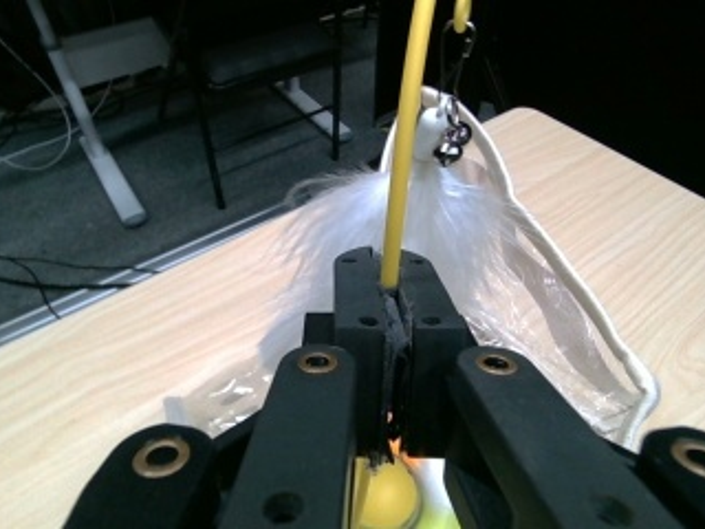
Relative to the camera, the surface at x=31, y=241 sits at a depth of 1.37 m.
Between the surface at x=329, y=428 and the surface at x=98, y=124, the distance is 2.04 m.
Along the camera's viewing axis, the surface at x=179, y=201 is 1.49 m out.
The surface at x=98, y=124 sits 1.77 m from the camera.
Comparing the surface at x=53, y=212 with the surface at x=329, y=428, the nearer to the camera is the surface at x=329, y=428.
